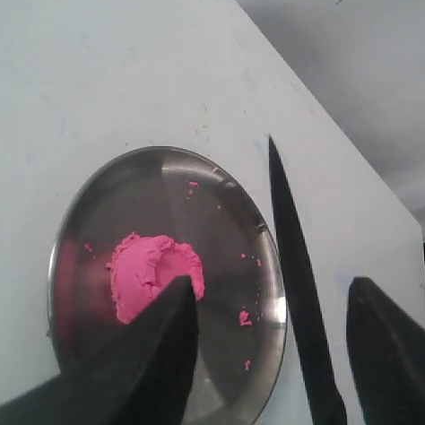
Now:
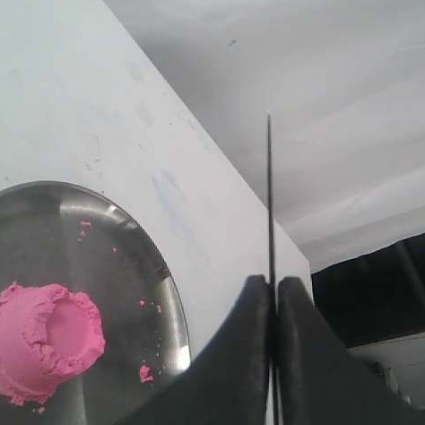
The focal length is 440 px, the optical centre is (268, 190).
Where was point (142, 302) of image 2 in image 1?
[243, 255]
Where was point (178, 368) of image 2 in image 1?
[276, 317]
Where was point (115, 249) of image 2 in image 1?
[219, 207]
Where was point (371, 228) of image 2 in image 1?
out of view
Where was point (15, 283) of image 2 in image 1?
[134, 233]
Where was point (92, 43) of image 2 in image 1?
[201, 15]
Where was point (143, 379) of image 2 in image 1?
[242, 323]
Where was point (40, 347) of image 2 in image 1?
[150, 287]
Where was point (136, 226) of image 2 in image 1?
[235, 184]
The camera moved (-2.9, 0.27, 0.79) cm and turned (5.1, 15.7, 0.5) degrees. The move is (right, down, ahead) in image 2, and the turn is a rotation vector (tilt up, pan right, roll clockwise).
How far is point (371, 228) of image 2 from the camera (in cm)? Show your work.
Match in image 1: out of view, so can't triangulate
Depth by eye: about 105.4 cm
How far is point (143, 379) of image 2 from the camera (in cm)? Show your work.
Match in image 1: (242, 323)
Lens distortion: small
Corrected for the turn = (242, 323) rotated by (-5.1, -15.7, -0.5) degrees = (114, 377)
Shift in x = 114 - 143 = -29 px
Pixels from centre = 114 - 268 = -154 px
Depth = (focal length * move right - pixels from centre * move ahead) / shift = (440 * (-2.9) - (-154) * 0.79) / (-29) = (-1276 - (-121.66)) / (-29) = -1154.34 / (-29) = 39.8 cm
